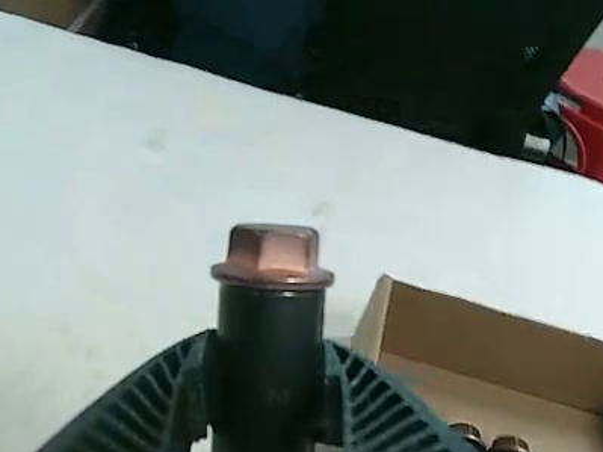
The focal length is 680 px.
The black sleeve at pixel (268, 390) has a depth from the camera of 4.9 in.
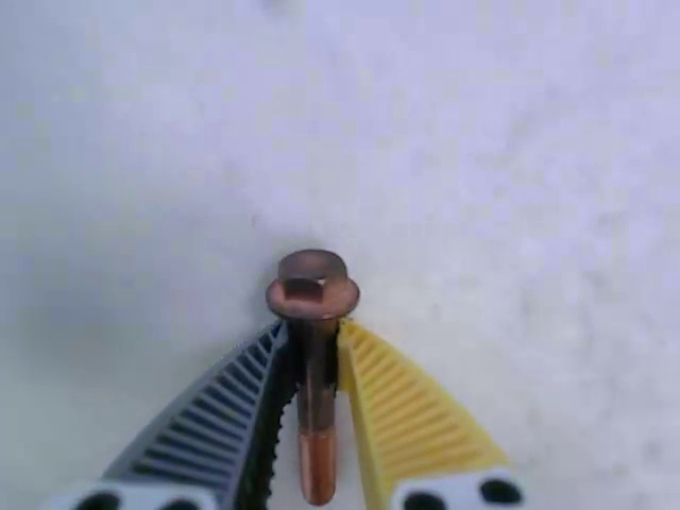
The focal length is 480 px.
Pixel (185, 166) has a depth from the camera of 4.8 in.
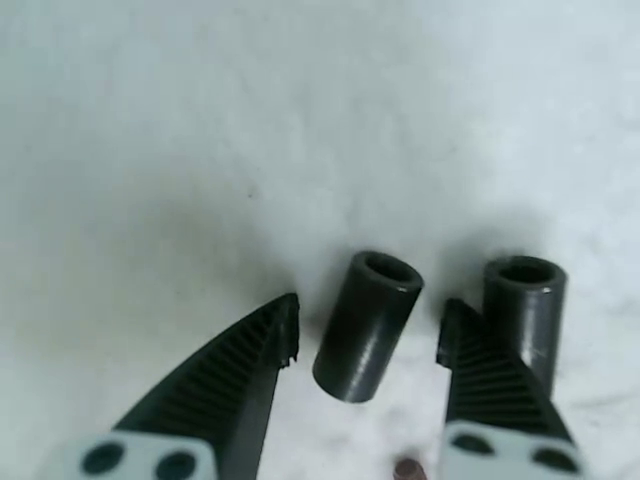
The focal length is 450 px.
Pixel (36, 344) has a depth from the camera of 5.5 in.
